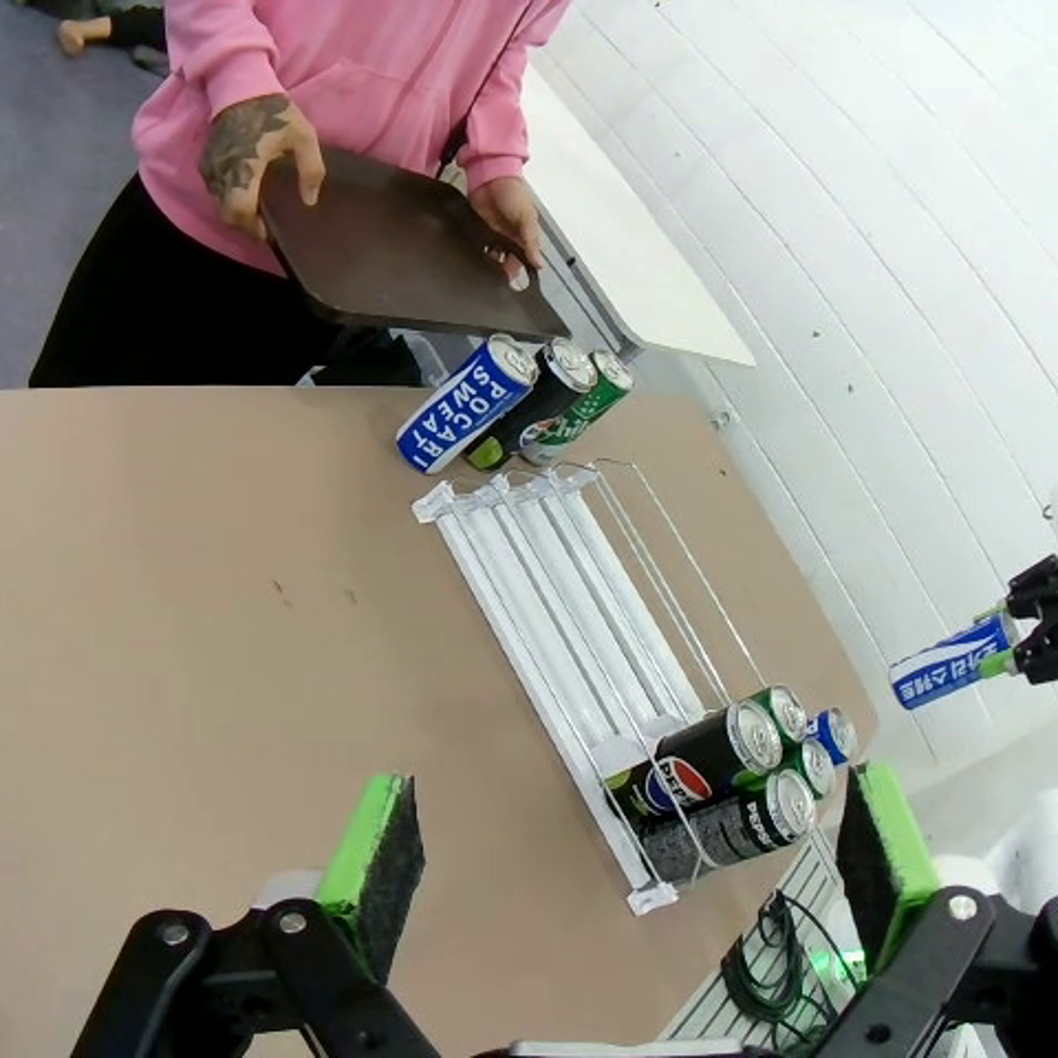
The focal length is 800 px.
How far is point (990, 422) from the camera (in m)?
1.685
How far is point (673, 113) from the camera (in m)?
2.045
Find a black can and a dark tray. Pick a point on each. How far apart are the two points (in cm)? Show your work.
Black can: pixel (565, 369), depth ~ 66.7 cm
Dark tray: pixel (389, 247), depth ~ 73.4 cm
Offset in the image plane ~ 21.4 cm
Depth offset = 73.4 - 66.7 = 6.7 cm
Distance = sqrt(offset in the image plane**2 + depth offset**2) = sqrt(21.4**2 + 6.7**2) = 22.4 cm
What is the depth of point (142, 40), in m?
2.050
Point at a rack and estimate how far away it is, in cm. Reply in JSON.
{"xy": [618, 638], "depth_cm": 73.8}
